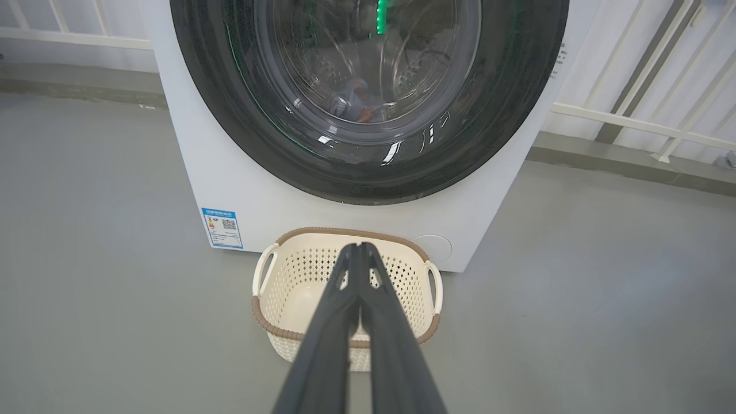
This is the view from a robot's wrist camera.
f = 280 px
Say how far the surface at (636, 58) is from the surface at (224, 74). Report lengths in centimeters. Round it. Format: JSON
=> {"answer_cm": 157}
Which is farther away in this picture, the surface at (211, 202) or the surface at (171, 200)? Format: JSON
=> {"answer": "surface at (171, 200)"}
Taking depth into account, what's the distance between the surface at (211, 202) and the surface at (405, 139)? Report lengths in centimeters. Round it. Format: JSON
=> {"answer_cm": 37}
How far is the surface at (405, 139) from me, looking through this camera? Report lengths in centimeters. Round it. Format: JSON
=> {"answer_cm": 42}
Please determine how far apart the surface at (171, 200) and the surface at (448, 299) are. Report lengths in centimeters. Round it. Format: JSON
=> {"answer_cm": 72}
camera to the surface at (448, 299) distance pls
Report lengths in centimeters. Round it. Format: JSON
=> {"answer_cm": 59}
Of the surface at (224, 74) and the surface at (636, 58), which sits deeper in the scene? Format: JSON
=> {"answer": "surface at (636, 58)"}
